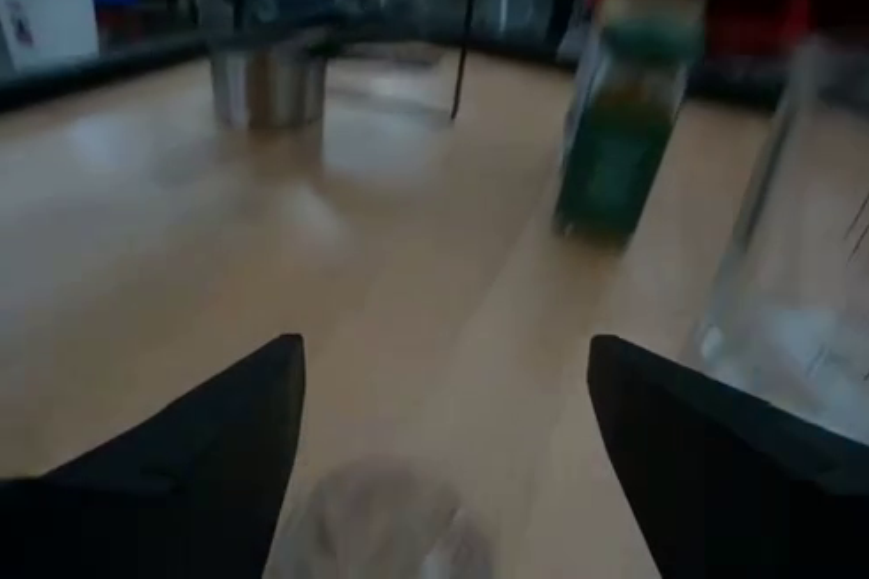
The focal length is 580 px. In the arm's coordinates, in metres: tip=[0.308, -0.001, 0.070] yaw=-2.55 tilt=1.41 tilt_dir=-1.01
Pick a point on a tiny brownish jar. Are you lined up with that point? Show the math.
Tiny brownish jar: at (376, 517)
Spot straight below the gripper: below the picture
Offset right in the picture ≈ -0.004 m
Offset up in the picture ≈ 0.021 m
Picture right, in the arm's axes = (cos(yaw), sin(yaw)) = (cos(-2.55), sin(-2.55)) = (-0.830, -0.558)
Picture up, in the arm's axes = (-sin(yaw), cos(yaw)) = (0.558, -0.830)
Move = offset right × picture right + offset up × picture up = -0.004 × (-0.830, -0.558) + 0.021 × (0.558, -0.830) = (0.015, -0.015) m
Target = tip + move = (0.308, -0.001) + (0.015, -0.015) = (0.323, -0.016) m
Distance to move = √(0.015² + (-0.015)²) = 0.021 m
Lined up (within 0.02 m)? 0.021 ≥ 0.02, so no
